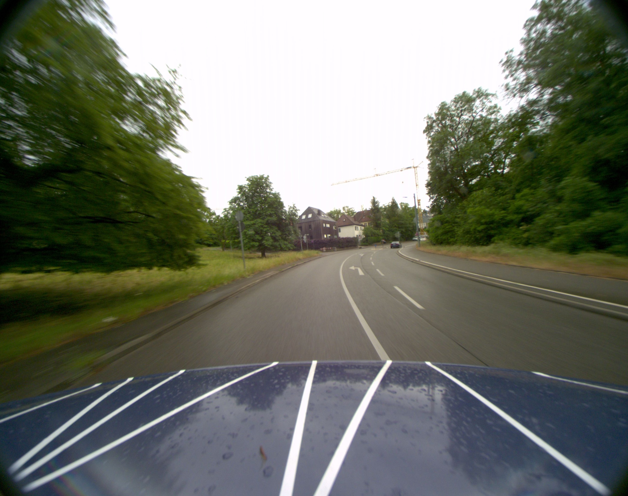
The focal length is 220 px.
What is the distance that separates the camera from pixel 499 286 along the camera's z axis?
7.72m

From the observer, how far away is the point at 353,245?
185 ft

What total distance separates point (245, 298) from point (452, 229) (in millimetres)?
33328

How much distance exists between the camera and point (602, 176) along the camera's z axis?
38.5 ft

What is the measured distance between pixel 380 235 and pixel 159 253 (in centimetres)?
6810

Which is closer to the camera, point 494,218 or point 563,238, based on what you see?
point 563,238

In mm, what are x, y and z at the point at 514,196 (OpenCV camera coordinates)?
(19340, -5224, 21358)

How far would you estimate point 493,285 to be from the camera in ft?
25.9

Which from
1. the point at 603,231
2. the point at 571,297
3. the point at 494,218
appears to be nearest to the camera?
the point at 571,297

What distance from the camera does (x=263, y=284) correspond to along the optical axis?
10.2 meters

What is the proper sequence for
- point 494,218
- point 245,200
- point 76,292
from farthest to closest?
point 245,200 > point 494,218 > point 76,292

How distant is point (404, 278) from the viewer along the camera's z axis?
1074 centimetres

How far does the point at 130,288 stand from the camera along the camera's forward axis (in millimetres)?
11251

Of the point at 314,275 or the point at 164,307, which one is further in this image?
the point at 314,275

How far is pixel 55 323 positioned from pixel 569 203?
20.4 m

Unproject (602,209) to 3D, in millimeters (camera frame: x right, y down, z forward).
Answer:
(13247, -1904, 10152)

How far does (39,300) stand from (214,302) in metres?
8.42

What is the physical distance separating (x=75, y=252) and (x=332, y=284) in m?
8.35

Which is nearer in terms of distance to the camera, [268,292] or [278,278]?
[268,292]

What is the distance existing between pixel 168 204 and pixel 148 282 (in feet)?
28.2

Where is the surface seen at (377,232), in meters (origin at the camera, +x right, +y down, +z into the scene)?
(19.29, -5.67, 68.84)

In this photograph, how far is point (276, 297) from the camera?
7.68 m

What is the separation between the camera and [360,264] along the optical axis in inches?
696
